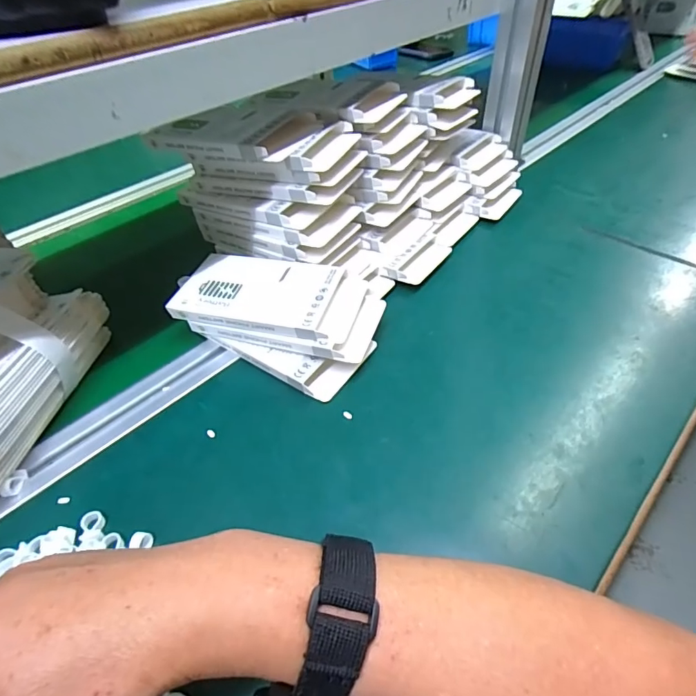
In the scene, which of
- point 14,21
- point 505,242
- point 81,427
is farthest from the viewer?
point 505,242

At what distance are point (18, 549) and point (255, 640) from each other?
0.196m

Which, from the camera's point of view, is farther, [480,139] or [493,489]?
[480,139]

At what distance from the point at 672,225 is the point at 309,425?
456mm

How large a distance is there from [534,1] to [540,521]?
1.624ft

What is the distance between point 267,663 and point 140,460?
19.8 centimetres

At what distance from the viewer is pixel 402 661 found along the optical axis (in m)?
0.175

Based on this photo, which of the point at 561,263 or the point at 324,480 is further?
the point at 561,263

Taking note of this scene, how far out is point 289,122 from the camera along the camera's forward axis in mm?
399

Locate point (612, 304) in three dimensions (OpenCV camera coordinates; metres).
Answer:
(0.242, -0.039, 0.421)

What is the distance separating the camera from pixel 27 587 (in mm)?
173

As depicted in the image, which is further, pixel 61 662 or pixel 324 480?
pixel 324 480

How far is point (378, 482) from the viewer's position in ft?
1.015

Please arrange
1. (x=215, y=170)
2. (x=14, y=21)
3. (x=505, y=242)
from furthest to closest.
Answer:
(x=505, y=242)
(x=215, y=170)
(x=14, y=21)

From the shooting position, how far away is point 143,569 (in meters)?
0.181

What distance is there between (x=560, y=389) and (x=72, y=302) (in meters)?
0.390

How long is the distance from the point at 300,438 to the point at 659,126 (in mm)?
742

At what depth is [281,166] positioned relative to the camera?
15.43 inches

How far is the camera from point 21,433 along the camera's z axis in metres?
0.311

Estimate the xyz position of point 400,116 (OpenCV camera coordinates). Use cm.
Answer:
(5.2, -23.2, 46.0)

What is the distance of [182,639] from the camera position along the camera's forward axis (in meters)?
0.165

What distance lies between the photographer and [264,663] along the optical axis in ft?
0.555

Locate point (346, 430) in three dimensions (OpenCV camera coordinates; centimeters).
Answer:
(-0.1, 6.1, 33.7)
